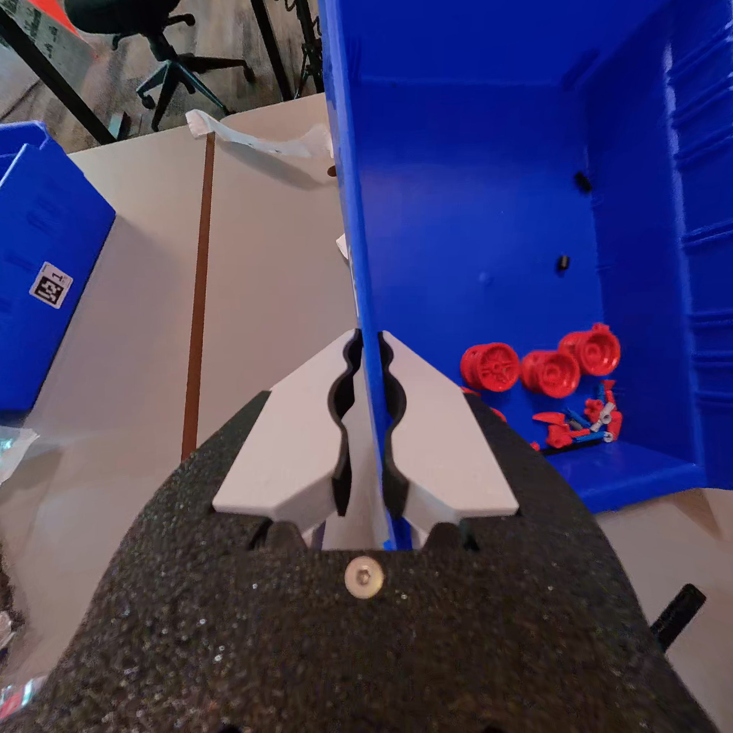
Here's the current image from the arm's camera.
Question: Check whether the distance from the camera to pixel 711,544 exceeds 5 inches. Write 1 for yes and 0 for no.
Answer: 1

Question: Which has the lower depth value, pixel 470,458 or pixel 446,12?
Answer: Pixel 470,458 is the nearer one.

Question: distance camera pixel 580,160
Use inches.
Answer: Looks like 8.5 inches.

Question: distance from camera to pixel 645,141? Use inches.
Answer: It's roughly 7.3 inches from the lens.

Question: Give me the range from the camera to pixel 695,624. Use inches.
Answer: Around 7.5 inches.

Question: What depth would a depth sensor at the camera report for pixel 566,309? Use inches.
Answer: I'd say 8.5 inches.

